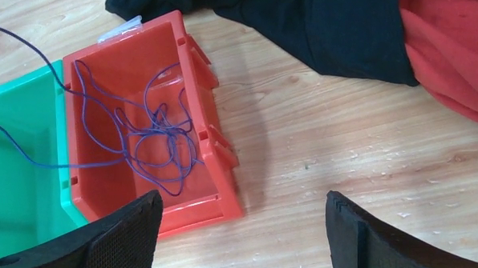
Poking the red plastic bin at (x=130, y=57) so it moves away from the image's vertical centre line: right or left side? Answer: right
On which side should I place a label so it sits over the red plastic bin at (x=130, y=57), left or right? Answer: left
